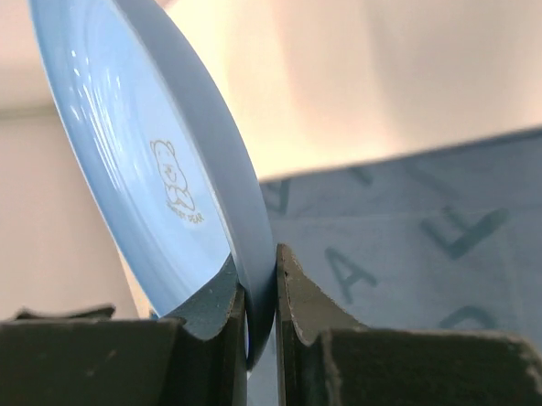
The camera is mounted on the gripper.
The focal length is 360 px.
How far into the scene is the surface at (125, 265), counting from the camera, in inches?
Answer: 34.9 inches
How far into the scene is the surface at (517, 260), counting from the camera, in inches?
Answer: 9.6 inches
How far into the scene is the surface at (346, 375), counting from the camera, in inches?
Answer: 1.2 inches
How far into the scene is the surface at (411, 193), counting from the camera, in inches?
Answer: 11.2 inches
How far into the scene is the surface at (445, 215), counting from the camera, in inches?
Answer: 10.6 inches
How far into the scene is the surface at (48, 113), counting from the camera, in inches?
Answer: 31.9 inches
